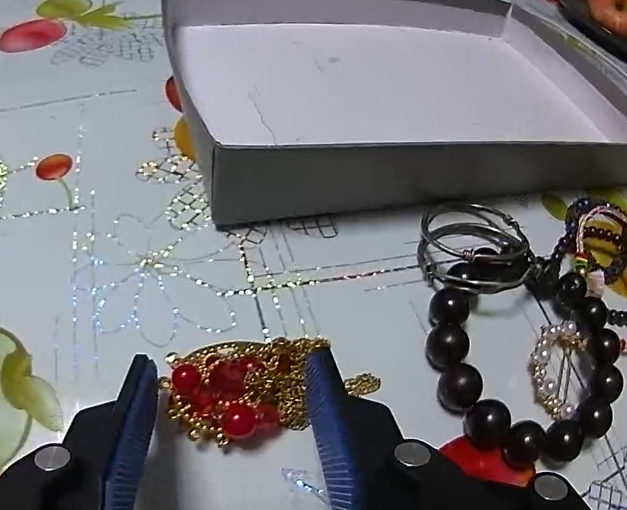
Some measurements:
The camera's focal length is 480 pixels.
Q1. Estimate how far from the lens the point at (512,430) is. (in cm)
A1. 13.4

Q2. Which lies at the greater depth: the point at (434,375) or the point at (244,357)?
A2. point at (434,375)

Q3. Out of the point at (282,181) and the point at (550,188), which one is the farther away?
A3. point at (550,188)

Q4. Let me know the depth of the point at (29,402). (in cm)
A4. 11.9

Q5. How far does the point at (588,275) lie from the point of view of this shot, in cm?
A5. 19.3

